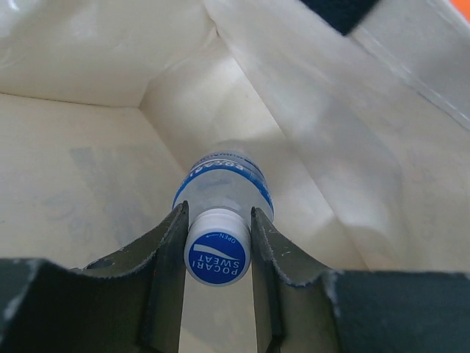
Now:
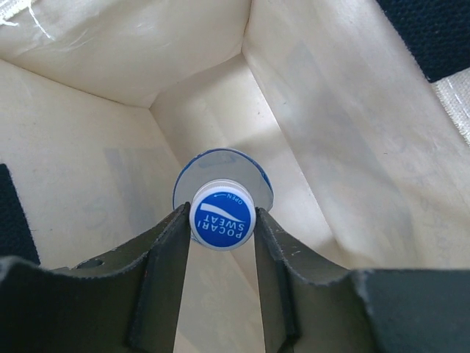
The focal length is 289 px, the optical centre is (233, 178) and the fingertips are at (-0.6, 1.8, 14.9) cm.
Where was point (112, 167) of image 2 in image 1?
[81, 165]
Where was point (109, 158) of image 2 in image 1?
[76, 157]
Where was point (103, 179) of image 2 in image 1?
[68, 175]
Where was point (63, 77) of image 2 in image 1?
[14, 90]
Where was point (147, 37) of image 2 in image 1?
[91, 43]
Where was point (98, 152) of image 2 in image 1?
[61, 152]
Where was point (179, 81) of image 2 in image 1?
[159, 77]
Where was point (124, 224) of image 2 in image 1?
[97, 215]
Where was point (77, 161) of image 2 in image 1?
[33, 162]
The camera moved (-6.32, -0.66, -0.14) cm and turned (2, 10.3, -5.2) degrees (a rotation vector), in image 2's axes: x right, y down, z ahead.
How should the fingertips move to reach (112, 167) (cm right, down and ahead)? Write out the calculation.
Match in image 1: (81, 165)
Lens distortion: small
Without the rotation = (81, 165) rotated by (-2, -10.3, 5.2) degrees = (9, 156)
Shift in x = 9 − 112 = -103 px
Pixels from centre = 9 − 233 = -224 px
Depth = (focal length × move right − pixels from centre × move ahead) ÷ shift = (289 × (-6.32) − (-224) × (-0.14)) ÷ (-103) = (-1826.48 − 31.36) ÷ (-103) = -1857.84 ÷ (-103) = 18.0 cm
Right of the camera = (x − centre x) × depth ÷ focal length = (112 − 233) × 18.0 ÷ 289 = -7.5 cm
Down from the camera = (y − centre y) × depth ÷ focal length = (167 − 178) × 18.0 ÷ 289 = -0.7 cm
From the fingertips = (right, down, depth) − fingertips = (-7.5, -0.7, 18.0) − (-0.6, 1.8, 14.9) = (-6.9, -2.5, 3.1) cm
Between the fingers? no
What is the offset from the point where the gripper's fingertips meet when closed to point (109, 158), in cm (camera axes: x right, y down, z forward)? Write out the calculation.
Match in image 1: (76, 157)
Lens distortion: small
Without the rotation = (76, 157) rotated by (-2, -10.3, 5.2) degrees = (4, 147)
Shift in x = 4 − 109 = -105 px
Pixels from centre = 4 − 233 = -229 px
Depth = (focal length × move right − pixels from centre × move ahead) ÷ shift = (289 × (-6.32) − (-229) × (-0.14)) ÷ (-105) = (-1826.48 − 32.06) ÷ (-105) = -1858.54 ÷ (-105) = 17.7 cm
Right of the camera = (x − centre x) × depth ÷ focal length = (109 − 233) × 17.7 ÷ 289 = -7.6 cm
Down from the camera = (y − centre y) × depth ÷ focal length = (158 − 178) × 17.7 ÷ 289 = -1.2 cm
From the fingertips = (right, down, depth) − fingertips = (-7.6, -1.2, 17.7) − (-0.6, 1.8, 14.9) = (-7.0, -3.0, 2.8) cm
Between the fingers? no
